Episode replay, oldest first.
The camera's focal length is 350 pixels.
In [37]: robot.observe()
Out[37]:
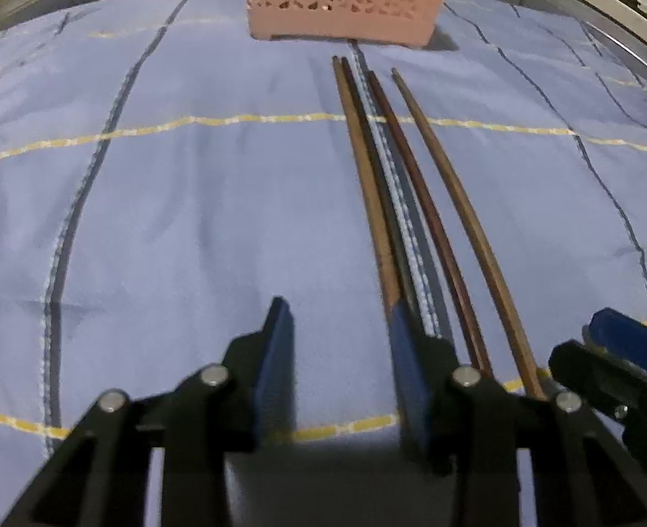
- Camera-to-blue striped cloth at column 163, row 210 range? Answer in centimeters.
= 14.1
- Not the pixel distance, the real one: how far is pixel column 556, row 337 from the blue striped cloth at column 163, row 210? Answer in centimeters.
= 18.9
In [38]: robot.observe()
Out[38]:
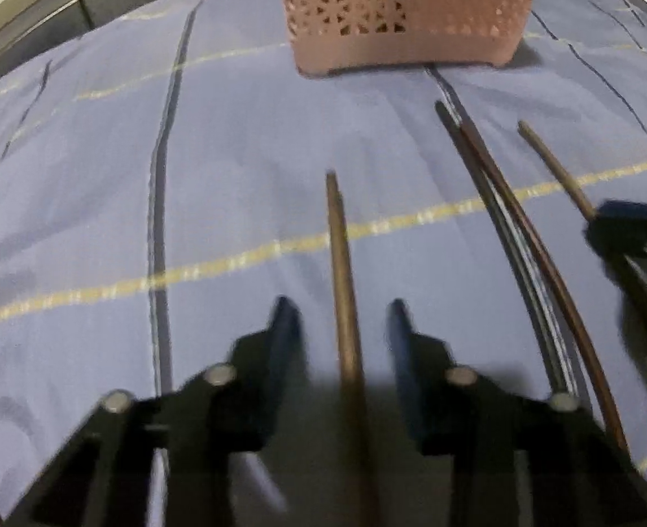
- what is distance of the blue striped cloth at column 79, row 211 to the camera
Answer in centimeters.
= 14.7
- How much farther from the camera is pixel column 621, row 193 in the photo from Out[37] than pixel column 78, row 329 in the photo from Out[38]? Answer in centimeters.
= 6.0
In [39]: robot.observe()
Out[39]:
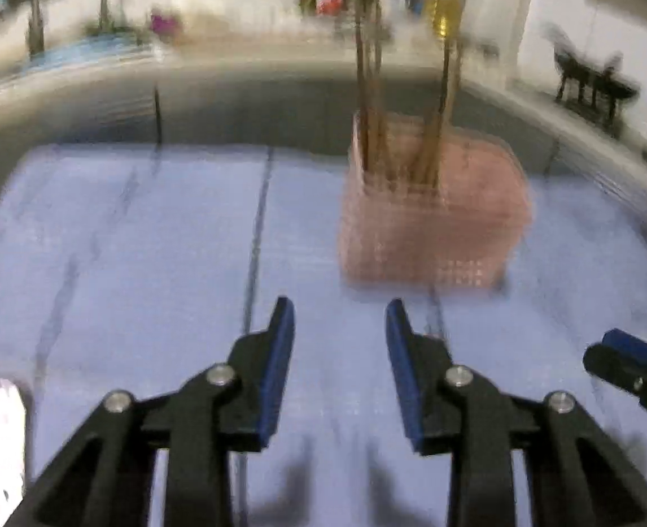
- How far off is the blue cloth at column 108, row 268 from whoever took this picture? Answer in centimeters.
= 26.6
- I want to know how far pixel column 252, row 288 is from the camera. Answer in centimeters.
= 28.6
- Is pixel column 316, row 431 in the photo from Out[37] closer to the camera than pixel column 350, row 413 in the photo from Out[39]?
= yep
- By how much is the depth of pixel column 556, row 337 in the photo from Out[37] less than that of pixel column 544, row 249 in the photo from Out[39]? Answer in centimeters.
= 25.8
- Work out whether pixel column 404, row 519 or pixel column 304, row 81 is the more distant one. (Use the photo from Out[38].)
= pixel column 304, row 81
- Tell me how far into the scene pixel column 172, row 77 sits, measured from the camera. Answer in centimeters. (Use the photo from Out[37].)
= 18.8
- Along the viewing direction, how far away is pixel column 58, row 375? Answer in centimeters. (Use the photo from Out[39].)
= 19.0
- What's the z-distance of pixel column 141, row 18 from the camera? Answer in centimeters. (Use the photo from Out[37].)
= 23.9
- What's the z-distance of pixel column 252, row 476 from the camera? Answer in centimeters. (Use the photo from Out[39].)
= 18.2
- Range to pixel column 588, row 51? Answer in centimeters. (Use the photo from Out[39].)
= 77.6
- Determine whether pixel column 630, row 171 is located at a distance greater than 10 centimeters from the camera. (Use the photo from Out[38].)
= yep
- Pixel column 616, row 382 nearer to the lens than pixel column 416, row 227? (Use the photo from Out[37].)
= yep
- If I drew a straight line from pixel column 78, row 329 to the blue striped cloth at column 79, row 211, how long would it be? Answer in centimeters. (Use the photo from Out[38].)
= 6.3
